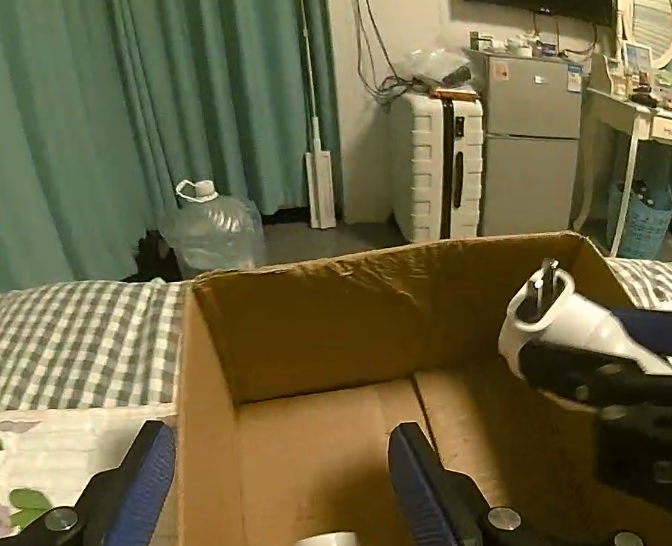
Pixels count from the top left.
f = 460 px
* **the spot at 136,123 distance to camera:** 1.83 meters
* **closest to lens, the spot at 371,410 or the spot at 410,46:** the spot at 371,410
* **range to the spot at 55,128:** 1.24 meters
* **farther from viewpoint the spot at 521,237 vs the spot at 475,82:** the spot at 475,82
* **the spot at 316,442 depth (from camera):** 0.25 meters
